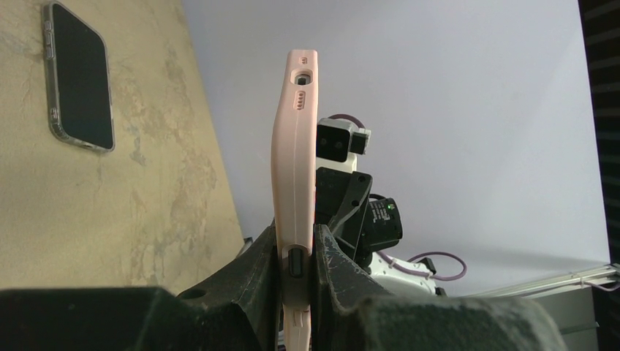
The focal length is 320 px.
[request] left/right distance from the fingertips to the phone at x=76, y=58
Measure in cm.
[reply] Left 24.5 centimetres
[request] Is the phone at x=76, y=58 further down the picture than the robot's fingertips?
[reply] No
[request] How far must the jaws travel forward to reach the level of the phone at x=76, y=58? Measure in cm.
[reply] 23.5 centimetres
